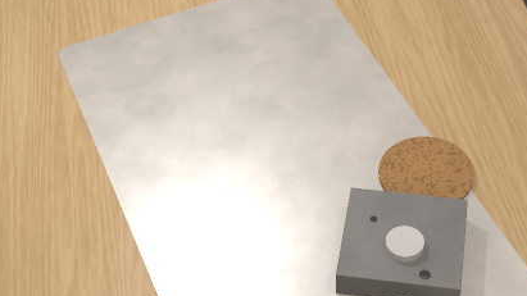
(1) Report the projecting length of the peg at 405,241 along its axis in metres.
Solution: 0.008 m.
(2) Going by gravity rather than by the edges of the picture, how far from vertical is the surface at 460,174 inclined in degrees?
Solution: 90°.
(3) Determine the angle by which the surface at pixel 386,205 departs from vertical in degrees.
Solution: 90°.
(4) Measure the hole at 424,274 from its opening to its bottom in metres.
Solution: 0.008 m.
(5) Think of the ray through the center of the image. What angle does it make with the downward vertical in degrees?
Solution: 42°.
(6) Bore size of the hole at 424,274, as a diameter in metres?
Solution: 0.010 m.
